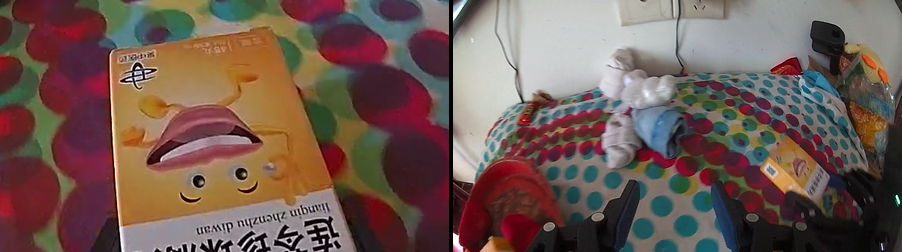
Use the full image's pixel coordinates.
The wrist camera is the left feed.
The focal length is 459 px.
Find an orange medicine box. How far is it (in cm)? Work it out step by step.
Pixel: (216, 175)
Endpoints: (119, 212), (328, 170)
Apparent size = sqrt((328 - 119)**2 + (212 - 170)**2) = 213 px
Real size ~ 5.0 cm
Depth = focal length * real size / apparent size = 459 * 5.0 / 213 = 10.8 cm
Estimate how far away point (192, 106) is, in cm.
11.8
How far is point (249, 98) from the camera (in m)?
0.120
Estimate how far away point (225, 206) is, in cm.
10.1
